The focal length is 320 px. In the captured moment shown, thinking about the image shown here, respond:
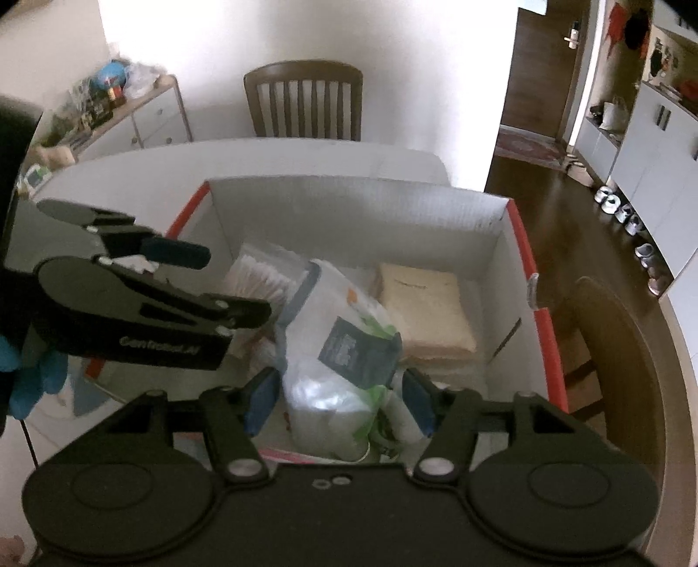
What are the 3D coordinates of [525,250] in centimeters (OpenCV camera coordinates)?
(13.0, -3.4, 20.3)

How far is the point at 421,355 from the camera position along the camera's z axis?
23.0 cm

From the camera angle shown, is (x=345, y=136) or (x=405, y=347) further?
(x=345, y=136)

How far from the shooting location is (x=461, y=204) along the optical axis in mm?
252

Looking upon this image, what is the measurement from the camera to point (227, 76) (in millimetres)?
984

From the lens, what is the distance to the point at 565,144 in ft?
6.799

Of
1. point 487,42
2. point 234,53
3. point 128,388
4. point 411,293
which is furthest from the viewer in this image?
point 234,53

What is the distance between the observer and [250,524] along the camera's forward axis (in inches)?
1.64

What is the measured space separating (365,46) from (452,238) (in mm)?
980

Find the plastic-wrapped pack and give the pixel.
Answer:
(340, 336)

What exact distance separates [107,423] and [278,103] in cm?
126.9

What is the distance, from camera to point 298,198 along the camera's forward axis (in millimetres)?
277

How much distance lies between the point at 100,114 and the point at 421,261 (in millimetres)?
1305

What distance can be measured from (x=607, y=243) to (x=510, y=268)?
1916mm

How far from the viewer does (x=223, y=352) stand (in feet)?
0.436

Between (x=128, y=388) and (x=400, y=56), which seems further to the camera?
(x=400, y=56)

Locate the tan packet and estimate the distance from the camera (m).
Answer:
(423, 314), 0.245 m

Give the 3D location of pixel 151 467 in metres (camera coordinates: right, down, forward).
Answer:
(-0.038, 0.033, 0.050)

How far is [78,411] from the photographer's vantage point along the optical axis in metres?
0.238
